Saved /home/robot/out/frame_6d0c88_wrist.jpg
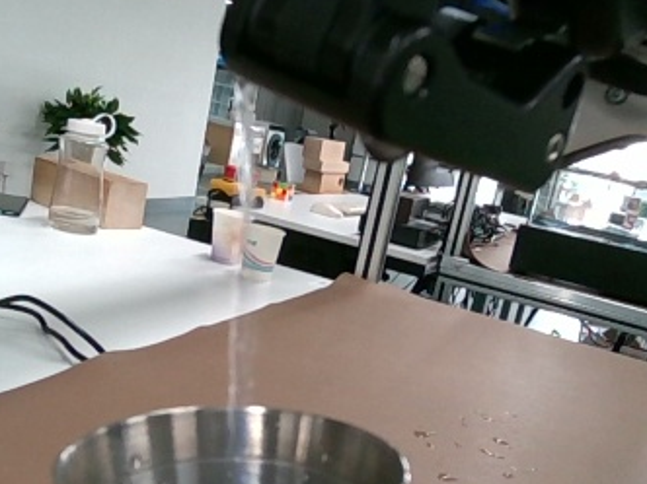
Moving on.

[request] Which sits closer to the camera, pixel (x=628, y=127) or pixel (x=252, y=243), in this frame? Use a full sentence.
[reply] When pixel (x=628, y=127) and pixel (x=252, y=243) are compared by distance to the camera, the closer is pixel (x=628, y=127).
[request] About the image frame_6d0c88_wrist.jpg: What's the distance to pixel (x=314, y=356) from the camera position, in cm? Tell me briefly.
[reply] Looking through the camera, pixel (x=314, y=356) is about 87.3 cm away.
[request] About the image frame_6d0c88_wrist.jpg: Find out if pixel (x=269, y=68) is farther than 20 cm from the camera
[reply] no
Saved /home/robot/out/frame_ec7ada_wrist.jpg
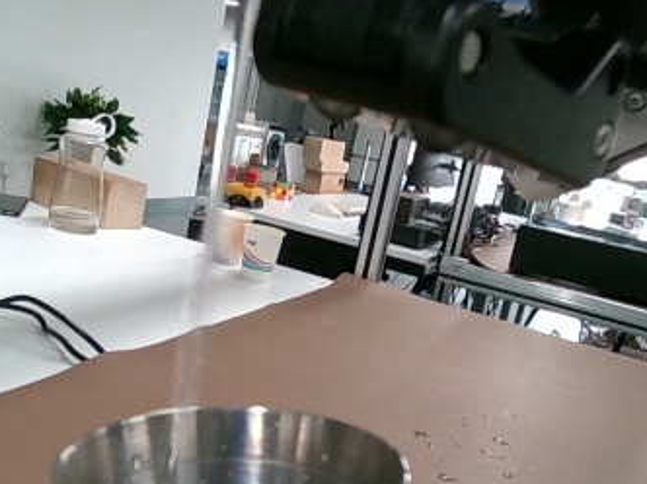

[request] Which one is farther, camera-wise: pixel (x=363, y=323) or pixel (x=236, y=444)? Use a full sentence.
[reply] Looking at pixel (x=363, y=323) and pixel (x=236, y=444), the one further back is pixel (x=363, y=323).
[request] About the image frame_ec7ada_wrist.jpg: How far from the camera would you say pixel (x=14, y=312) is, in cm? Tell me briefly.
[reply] Pixel (x=14, y=312) appears at a camera distance of 83.4 cm.
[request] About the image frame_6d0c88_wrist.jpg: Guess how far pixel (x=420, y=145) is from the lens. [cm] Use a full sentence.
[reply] The estimated depth of pixel (x=420, y=145) from the camera is 16.2 cm.
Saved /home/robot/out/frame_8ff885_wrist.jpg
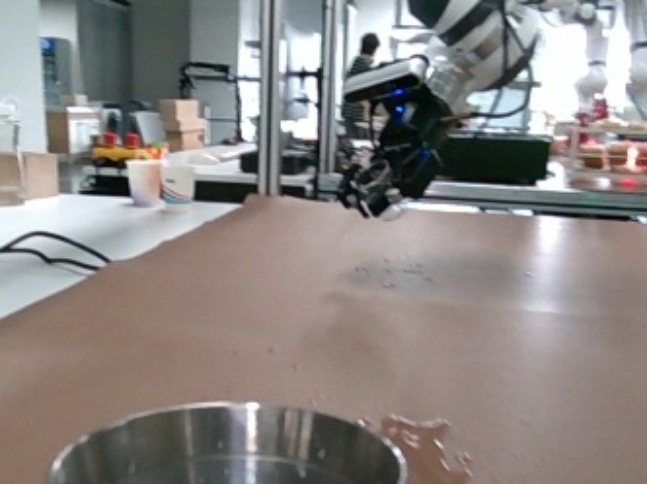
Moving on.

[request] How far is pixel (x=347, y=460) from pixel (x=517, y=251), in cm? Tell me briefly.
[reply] The distance separating pixel (x=347, y=460) and pixel (x=517, y=251) is roughly 104.3 cm.
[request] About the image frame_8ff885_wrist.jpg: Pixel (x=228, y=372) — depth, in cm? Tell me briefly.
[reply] The camera is separated from pixel (x=228, y=372) by 58.2 cm.
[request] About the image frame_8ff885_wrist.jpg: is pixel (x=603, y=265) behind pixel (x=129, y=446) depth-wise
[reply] yes
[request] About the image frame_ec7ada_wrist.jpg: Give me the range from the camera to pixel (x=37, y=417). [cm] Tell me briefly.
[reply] Pixel (x=37, y=417) has a depth from the camera of 57.1 cm.
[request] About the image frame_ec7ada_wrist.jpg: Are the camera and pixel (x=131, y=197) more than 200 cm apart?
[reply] no
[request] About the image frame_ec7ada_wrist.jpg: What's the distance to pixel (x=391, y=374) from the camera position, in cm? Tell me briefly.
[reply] The depth of pixel (x=391, y=374) is 86.5 cm.
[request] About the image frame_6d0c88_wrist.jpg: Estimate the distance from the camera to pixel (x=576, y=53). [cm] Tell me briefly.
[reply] The depth of pixel (x=576, y=53) is 17.7 cm.
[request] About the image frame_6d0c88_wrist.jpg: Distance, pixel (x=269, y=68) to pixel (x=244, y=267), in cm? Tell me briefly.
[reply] Pixel (x=269, y=68) and pixel (x=244, y=267) are 109.9 cm apart.
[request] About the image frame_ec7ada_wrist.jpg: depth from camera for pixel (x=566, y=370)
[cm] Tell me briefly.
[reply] Along the camera's viewing axis, pixel (x=566, y=370) is 104.0 cm out.
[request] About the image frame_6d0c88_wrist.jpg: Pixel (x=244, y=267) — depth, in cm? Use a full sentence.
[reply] Relative to the camera, pixel (x=244, y=267) sits at a depth of 125.4 cm.
